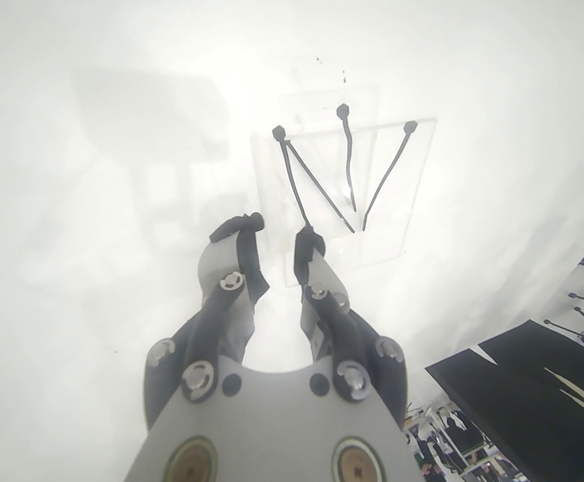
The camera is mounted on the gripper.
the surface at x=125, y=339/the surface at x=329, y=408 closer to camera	the surface at x=329, y=408
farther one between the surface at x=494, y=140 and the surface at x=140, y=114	the surface at x=494, y=140
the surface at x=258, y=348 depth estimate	23.1 cm
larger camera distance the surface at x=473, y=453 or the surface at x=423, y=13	the surface at x=473, y=453
